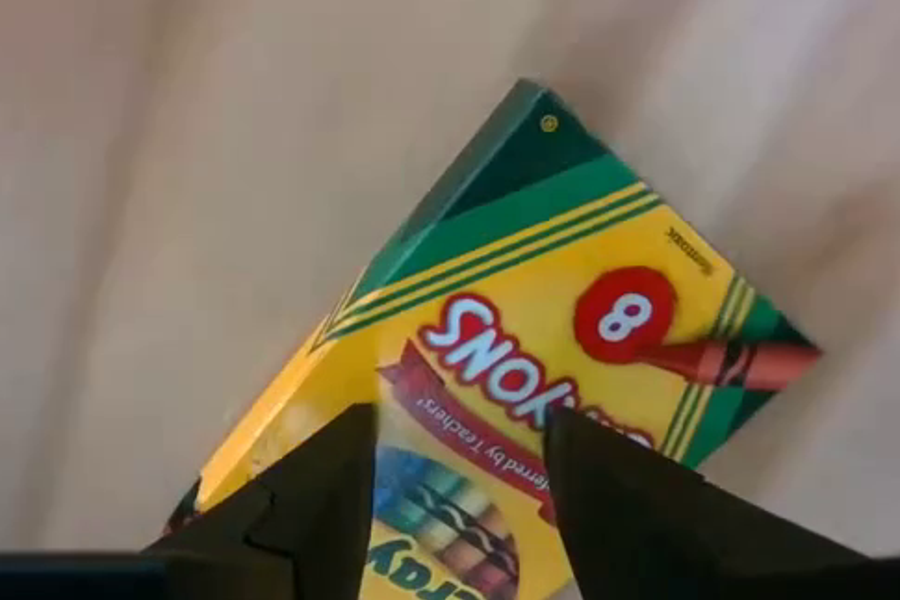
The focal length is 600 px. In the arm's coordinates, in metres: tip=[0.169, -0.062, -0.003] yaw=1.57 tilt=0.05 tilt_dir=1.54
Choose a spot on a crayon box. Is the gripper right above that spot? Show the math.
Crayon box: pixel (552, 337)
Where the gripper would land: (461, 427)
Error right in the picture ≈ 0.013 m
Error up in the picture ≈ 0.020 m
Picture right, in the arm's axes = (cos(yaw), sin(yaw)) = (cos(1.57), sin(1.57)) = (0.001, 1.000)
Picture up, in the arm's axes = (-sin(yaw), cos(yaw)) = (-1.000, 0.001)
Move = error right · picture right + error up · picture up = 0.013 · (0.001, 1.000) + 0.020 · (-1.000, 0.001) = (-0.020, 0.013) m
Target = tip + move = (0.169, -0.062) + (-0.020, 0.013) = (0.149, -0.049) m
Distance to move = √((-0.020)² + 0.013²) = 0.024 m
Lined up (within 0.02 m)? 0.024 ≥ 0.02, so no
